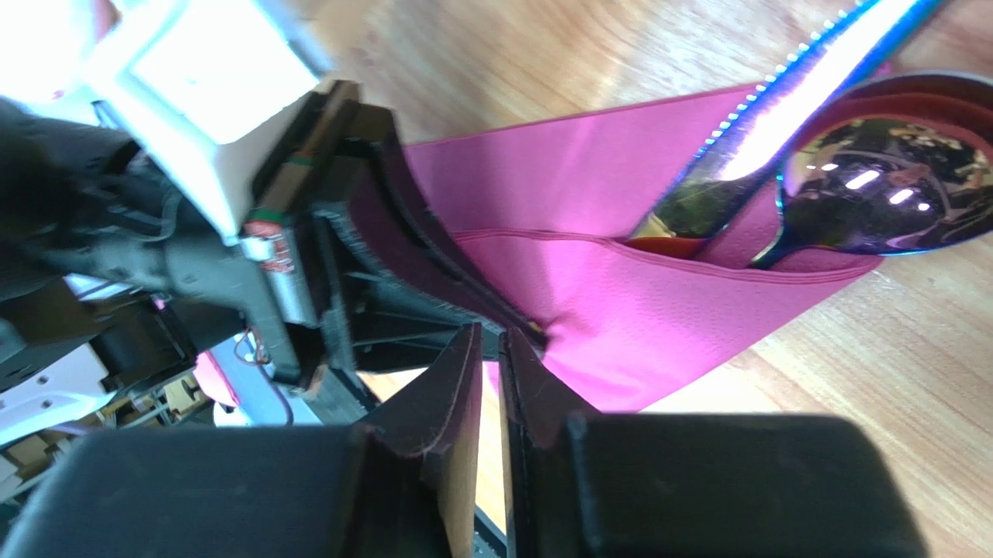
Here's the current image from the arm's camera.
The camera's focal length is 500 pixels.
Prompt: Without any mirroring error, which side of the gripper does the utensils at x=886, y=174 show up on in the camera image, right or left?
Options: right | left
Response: right

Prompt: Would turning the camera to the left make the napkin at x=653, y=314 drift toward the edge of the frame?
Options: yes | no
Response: yes

